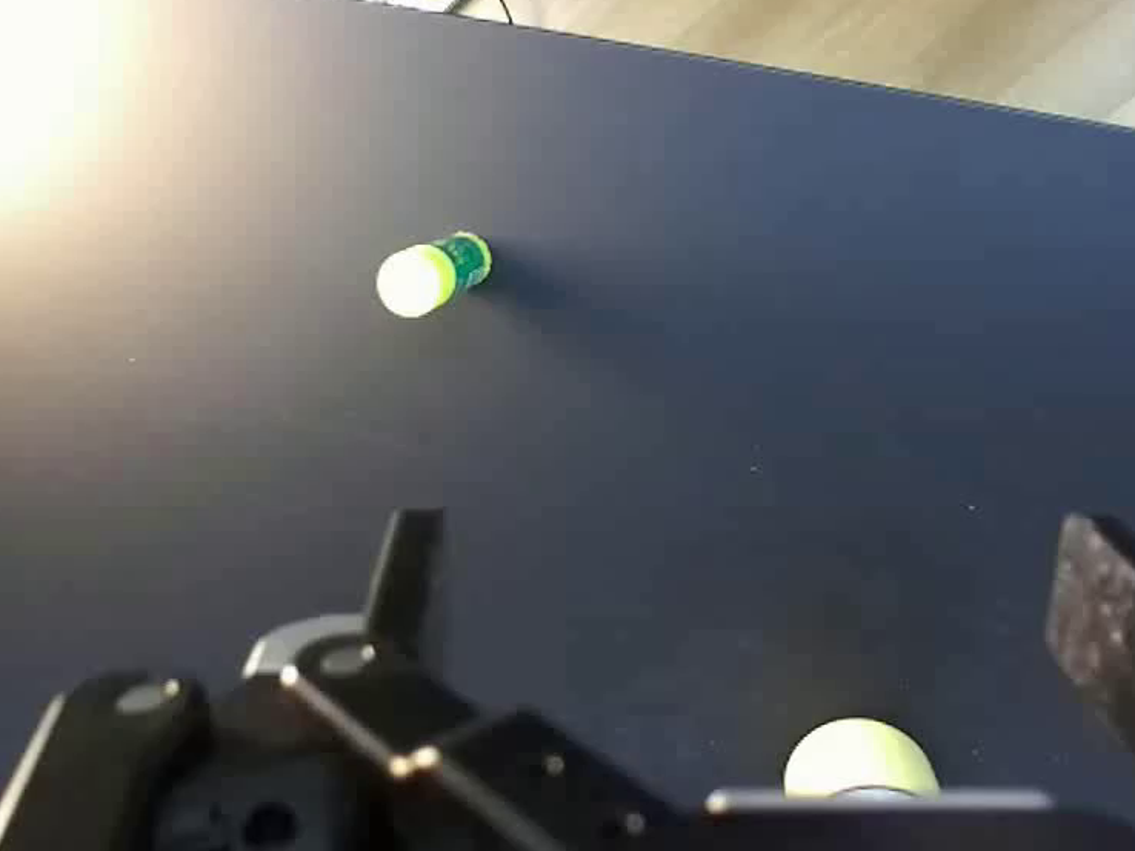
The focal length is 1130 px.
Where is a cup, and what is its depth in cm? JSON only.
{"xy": [842, 753], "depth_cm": 62.8}
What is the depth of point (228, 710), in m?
0.12
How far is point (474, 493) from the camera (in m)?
0.68
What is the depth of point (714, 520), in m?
0.66
